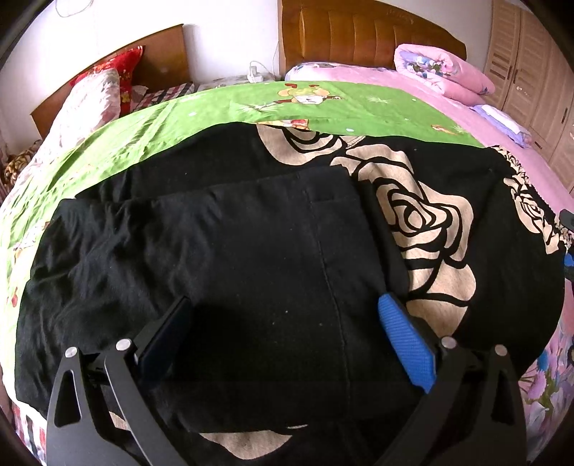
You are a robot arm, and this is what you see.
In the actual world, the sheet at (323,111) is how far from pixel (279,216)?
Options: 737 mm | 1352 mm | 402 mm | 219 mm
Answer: 219 mm
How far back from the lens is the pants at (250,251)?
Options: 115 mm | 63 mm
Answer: 115 mm
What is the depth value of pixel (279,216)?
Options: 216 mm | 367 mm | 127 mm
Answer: 127 mm
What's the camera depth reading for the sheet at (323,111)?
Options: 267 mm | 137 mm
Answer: 267 mm
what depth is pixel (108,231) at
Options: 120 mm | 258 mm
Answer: 120 mm
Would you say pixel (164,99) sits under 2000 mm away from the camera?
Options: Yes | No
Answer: Yes
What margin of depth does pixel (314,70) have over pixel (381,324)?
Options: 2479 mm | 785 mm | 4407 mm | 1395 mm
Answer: 785 mm
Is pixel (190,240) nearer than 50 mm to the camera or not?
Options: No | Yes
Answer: No
